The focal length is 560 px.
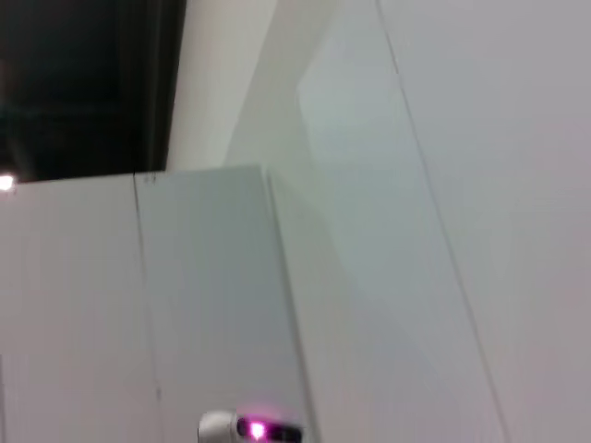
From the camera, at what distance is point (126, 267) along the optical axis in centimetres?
131.2

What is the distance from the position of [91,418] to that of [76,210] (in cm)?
47.7

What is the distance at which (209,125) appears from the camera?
6.310 ft

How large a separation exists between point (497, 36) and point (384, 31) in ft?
0.77

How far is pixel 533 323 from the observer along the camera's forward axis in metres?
0.57

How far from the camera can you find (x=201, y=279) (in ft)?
4.33

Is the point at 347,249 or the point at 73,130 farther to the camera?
the point at 73,130

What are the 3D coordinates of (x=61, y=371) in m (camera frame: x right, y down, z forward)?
(-0.520, 0.321, 1.223)

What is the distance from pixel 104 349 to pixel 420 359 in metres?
0.76

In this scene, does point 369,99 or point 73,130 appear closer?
point 369,99

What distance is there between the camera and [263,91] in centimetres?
133.7

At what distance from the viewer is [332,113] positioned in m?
0.97

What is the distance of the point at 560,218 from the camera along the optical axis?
0.53 m

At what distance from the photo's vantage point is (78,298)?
1.28 meters

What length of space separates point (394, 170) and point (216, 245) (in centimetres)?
66.2

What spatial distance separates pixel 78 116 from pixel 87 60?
373 millimetres

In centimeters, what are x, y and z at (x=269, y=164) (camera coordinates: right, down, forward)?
(-7.9, -14.4, 136.4)

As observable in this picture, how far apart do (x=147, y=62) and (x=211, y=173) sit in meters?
1.38

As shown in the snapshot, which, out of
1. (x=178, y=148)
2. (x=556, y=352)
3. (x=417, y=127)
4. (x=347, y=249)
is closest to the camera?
(x=556, y=352)

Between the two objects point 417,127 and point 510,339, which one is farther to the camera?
point 417,127

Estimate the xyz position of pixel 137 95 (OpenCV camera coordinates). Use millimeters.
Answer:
(-860, -670, 2940)

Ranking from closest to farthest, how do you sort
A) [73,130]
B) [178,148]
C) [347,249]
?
1. [347,249]
2. [178,148]
3. [73,130]

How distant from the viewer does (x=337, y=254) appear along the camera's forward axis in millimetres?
1017
